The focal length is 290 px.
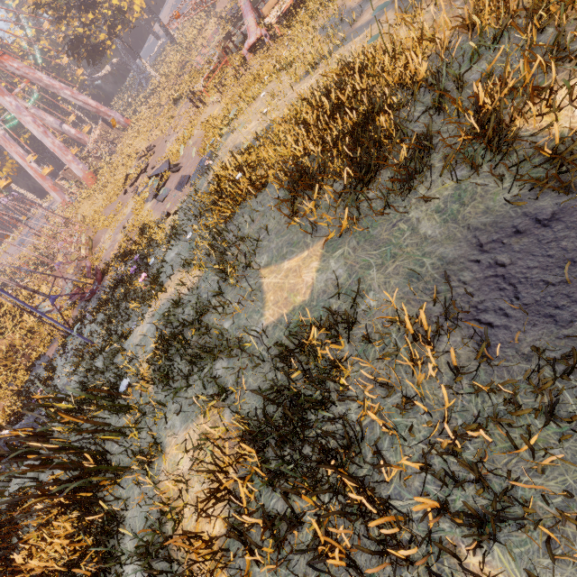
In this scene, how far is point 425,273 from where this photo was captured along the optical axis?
11.2ft

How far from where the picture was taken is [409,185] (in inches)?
165

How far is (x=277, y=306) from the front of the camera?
183 inches

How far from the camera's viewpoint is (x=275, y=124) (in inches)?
318

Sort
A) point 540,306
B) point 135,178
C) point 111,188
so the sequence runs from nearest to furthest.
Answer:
point 540,306, point 135,178, point 111,188

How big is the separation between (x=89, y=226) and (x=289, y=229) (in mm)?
30888

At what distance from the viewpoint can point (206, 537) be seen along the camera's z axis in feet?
11.5

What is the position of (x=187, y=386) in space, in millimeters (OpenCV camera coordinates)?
(-1727, 1681, 4957)

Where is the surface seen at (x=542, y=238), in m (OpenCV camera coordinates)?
(2.52, -0.50, 2.86)

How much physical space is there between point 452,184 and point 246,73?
1696 cm

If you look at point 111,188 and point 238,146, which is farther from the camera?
point 111,188

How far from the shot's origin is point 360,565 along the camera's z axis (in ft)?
8.18

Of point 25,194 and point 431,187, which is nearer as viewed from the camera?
point 431,187

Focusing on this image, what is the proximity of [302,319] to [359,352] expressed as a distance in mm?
890

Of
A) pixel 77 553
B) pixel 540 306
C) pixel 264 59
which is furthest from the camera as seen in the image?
pixel 264 59

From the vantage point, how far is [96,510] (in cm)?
504

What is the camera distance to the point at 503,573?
199cm

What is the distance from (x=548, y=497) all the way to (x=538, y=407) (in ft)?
1.85

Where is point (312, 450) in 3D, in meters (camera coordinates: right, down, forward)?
(0.26, 1.78, 3.17)

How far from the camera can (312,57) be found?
1009 cm

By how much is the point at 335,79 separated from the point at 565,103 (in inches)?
199

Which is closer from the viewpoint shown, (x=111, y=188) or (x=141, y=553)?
(x=141, y=553)

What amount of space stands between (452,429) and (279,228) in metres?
4.25
